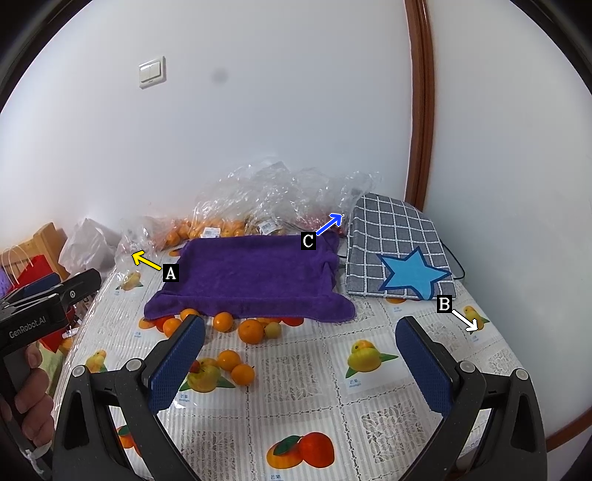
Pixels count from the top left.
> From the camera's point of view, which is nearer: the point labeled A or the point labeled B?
point labeled B
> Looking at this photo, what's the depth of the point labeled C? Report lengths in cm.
55.0
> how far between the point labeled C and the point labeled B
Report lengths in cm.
40.4
